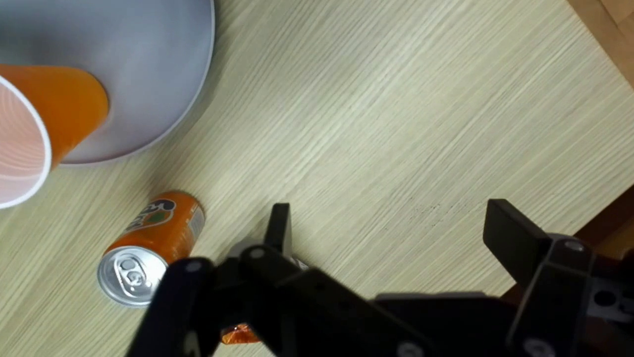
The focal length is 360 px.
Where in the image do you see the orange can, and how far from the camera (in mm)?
[158,238], 278 mm

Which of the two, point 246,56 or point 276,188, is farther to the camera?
point 276,188

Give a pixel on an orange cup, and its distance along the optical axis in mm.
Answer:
[65,109], 243 mm

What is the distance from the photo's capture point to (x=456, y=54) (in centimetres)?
33.6

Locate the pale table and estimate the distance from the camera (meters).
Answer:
[396,129], 0.355 meters

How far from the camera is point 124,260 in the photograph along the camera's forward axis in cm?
26.1

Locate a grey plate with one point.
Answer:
(158,80)

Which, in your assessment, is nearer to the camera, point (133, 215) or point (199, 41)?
point (199, 41)

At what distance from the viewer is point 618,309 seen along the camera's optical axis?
0.112m

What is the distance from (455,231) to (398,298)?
32.3 cm

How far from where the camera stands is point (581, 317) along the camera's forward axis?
0.081m

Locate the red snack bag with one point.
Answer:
(240,334)

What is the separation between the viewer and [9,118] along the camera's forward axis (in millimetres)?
254

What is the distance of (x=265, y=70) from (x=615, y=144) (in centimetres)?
36.7

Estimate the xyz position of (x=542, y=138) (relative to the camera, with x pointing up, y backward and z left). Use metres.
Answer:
(0.041, -0.371, -0.227)

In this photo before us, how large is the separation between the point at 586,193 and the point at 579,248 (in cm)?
35.0

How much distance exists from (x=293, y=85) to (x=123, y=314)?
0.307m

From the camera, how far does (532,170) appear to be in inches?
15.03

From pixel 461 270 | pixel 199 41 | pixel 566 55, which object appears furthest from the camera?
pixel 461 270

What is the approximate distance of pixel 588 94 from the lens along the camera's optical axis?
0.360 metres

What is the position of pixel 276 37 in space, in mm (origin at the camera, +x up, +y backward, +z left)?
(123, -319, 38)

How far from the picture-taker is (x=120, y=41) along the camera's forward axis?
30.8 cm
